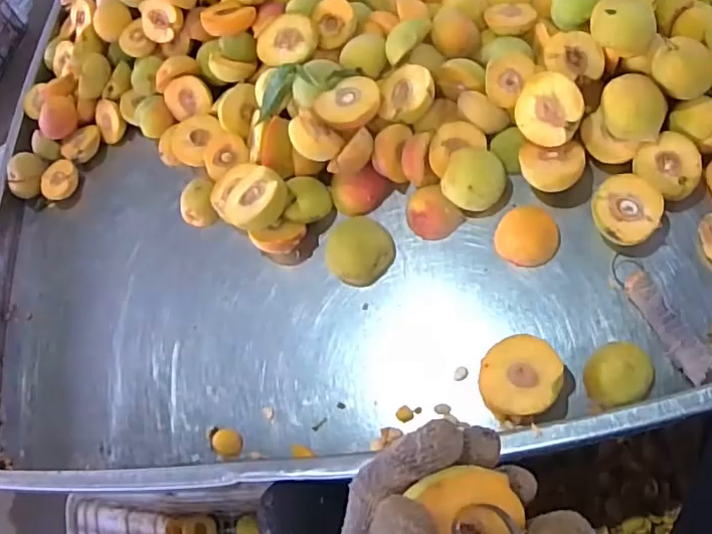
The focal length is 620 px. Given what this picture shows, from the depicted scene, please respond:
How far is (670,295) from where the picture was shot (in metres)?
0.521

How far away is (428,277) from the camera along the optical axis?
61.0 cm

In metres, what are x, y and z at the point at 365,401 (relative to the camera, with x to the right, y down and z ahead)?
(0.007, 0.129, 0.583)

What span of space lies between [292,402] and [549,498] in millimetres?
423

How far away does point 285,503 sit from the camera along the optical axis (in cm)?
50.3

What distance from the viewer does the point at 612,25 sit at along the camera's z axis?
52.9cm

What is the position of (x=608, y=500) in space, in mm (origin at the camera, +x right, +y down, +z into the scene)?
(330, 332, 757)

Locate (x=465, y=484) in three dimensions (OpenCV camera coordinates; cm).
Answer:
(4.7, 10.3, 27.3)

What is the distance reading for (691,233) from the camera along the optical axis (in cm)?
53.4

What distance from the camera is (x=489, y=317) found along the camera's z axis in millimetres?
577

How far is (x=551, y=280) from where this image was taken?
568 mm

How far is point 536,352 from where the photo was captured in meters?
0.505

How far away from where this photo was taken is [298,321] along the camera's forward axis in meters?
0.641
